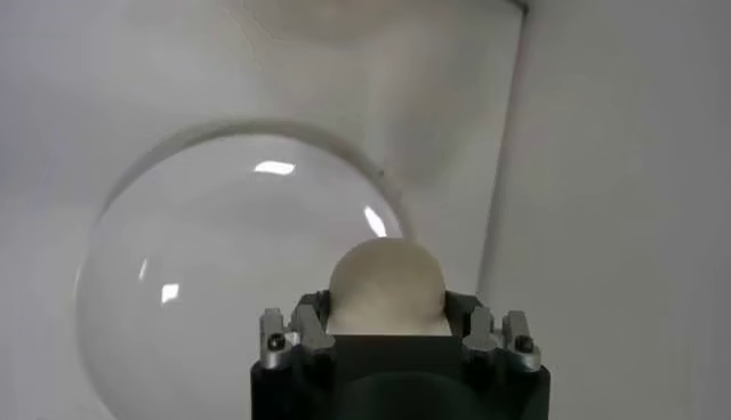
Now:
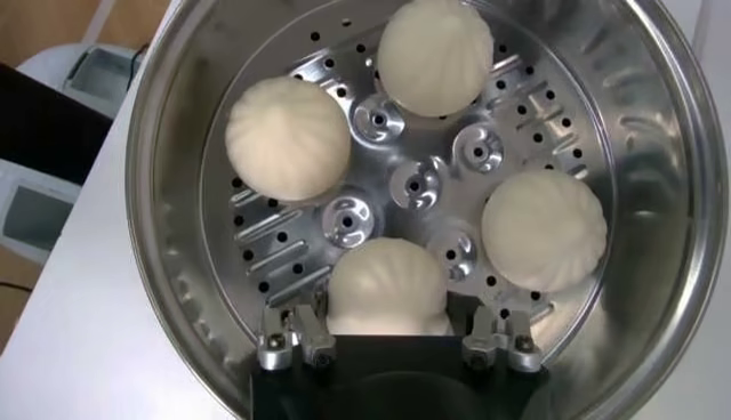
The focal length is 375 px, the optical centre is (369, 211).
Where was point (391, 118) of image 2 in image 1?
out of view
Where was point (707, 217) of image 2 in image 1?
out of view
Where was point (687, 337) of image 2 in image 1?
out of view
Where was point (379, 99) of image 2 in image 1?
out of view
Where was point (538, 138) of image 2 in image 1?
out of view
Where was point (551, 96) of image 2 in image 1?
out of view
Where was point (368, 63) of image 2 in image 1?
out of view
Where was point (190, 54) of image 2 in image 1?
out of view
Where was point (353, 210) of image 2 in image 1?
out of view
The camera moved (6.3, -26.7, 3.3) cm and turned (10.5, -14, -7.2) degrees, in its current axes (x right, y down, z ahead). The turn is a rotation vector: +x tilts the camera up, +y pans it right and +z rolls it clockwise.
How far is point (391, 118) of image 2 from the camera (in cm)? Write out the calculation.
In image 1: out of view, so can't triangulate
Depth by eye ≈ 26.3 cm
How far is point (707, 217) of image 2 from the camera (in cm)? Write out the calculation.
In image 1: out of view, so can't triangulate
Depth by eye ≈ 17.7 cm
